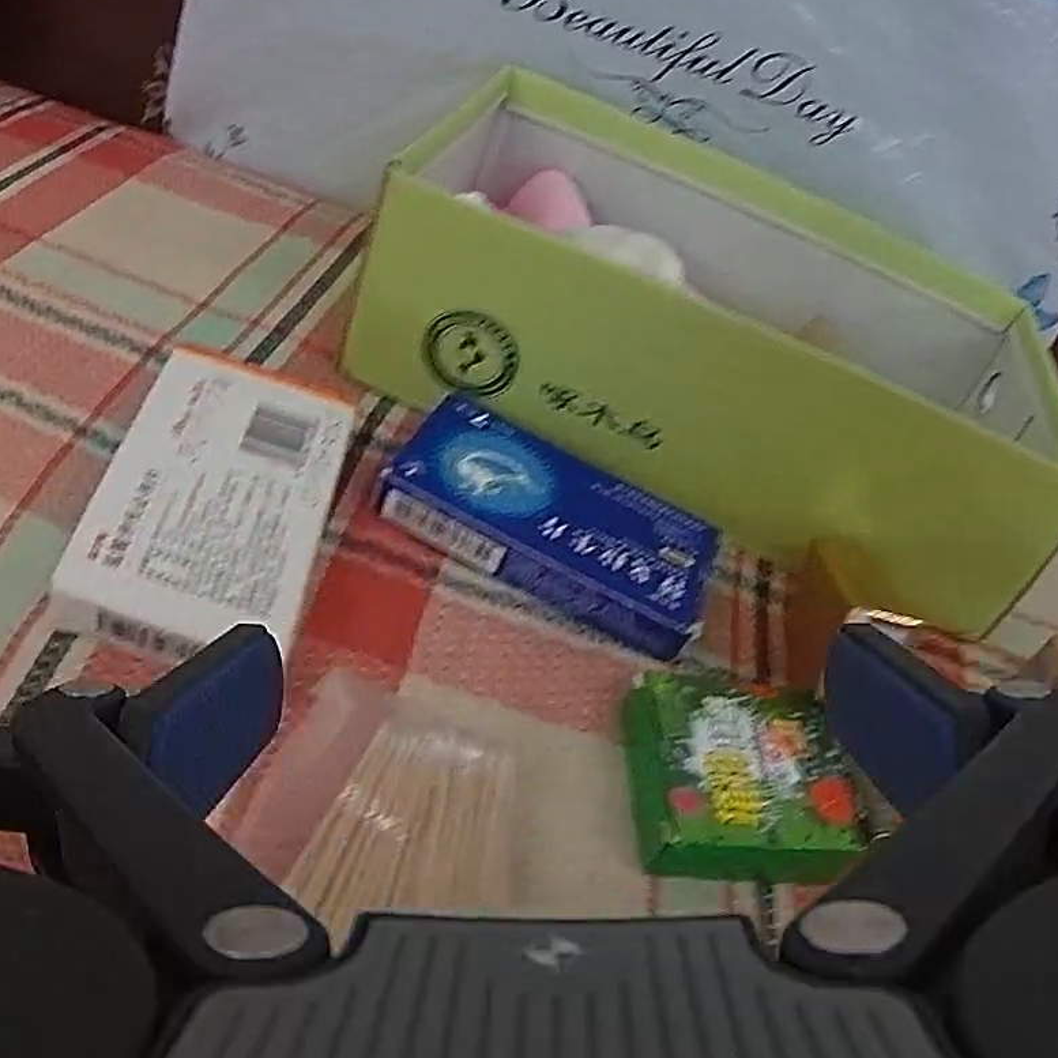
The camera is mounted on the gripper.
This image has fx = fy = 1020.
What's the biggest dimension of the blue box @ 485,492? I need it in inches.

4.3 inches.

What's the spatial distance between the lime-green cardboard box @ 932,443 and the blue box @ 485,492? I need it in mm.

153 millimetres.

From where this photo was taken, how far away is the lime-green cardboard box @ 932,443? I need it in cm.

33.2 centimetres.

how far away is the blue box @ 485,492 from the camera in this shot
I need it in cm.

32.5 centimetres.

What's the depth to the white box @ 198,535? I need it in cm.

26.8 centimetres.

